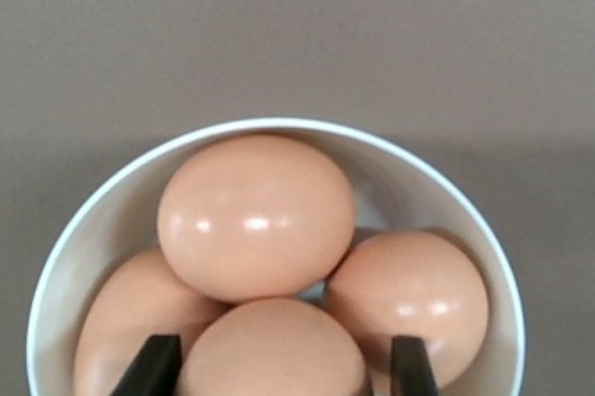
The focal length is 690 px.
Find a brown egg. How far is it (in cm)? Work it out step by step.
Pixel: (407, 281)
Opposite edges: (369, 239), (457, 375)
Size in pixels = sqrt((457 - 369)**2 + (375 - 239)**2) = 162 px
Actual size ~ 3.8 cm
Depth = focal length * actual size / size in pixels = 690 * 3.8 / 162 = 16.2 cm
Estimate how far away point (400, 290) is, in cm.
15.9
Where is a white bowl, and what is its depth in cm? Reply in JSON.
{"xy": [404, 192], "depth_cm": 18.6}
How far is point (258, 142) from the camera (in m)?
0.160
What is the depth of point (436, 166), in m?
0.202
